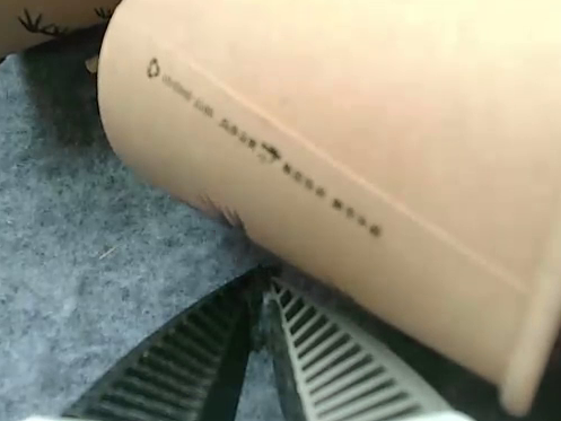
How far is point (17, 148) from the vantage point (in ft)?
0.529

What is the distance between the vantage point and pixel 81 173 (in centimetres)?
15.6

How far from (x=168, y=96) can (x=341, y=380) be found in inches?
2.33

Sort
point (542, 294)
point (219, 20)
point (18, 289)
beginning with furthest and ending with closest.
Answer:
point (18, 289)
point (219, 20)
point (542, 294)

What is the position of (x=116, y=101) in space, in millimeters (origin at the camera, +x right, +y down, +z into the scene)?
(-32, -22, 100)

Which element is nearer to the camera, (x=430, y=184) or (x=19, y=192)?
(x=430, y=184)

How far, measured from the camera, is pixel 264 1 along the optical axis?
8.2 centimetres

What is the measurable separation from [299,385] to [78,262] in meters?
0.091

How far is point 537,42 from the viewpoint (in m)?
0.060

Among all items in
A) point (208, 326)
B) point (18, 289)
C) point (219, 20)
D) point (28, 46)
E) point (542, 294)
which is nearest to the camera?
point (542, 294)

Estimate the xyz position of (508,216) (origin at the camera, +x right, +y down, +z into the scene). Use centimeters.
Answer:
(2.9, 0.1, 6.5)

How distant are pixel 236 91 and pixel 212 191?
0.020 meters

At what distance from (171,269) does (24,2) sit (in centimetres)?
7.6

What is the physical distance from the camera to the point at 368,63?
7.0cm

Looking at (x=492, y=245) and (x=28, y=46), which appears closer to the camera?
(x=492, y=245)

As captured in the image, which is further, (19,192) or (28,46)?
(19,192)

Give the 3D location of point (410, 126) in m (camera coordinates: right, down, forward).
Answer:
(0.018, -0.011, 0.069)

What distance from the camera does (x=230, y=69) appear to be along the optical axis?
0.083 meters

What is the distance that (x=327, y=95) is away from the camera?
7.5 centimetres

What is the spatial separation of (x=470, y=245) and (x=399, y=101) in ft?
0.071

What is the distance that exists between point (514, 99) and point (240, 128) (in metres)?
0.040

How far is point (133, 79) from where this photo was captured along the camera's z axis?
0.095 m

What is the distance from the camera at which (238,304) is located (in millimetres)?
118
